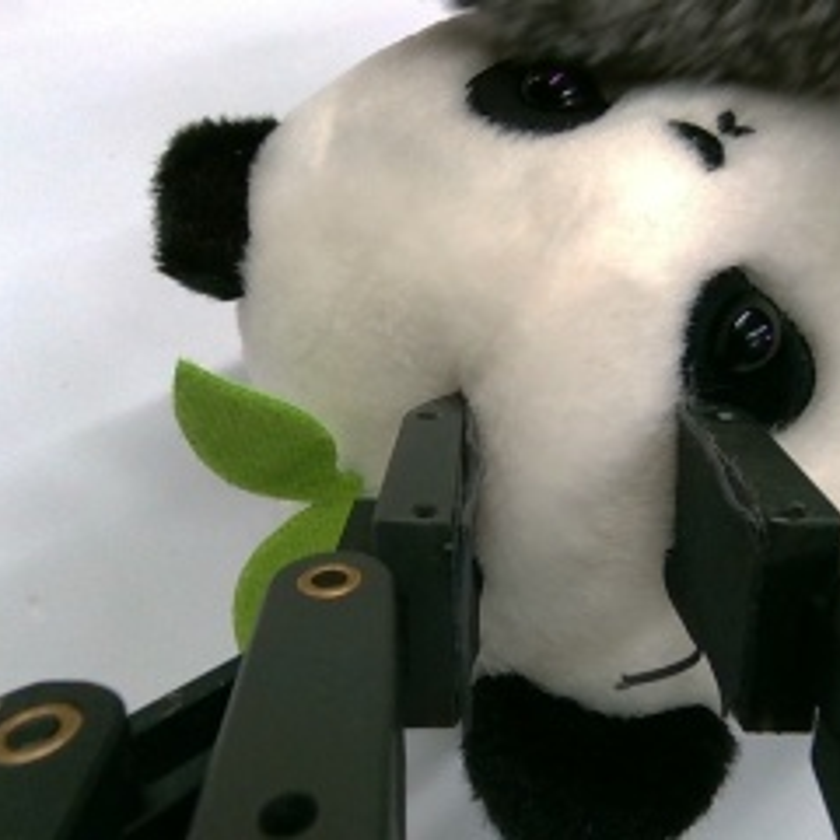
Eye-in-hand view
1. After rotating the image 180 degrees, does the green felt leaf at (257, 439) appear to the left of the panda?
No.
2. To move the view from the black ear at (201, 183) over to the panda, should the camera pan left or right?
Right.
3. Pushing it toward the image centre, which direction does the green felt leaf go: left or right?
Right.
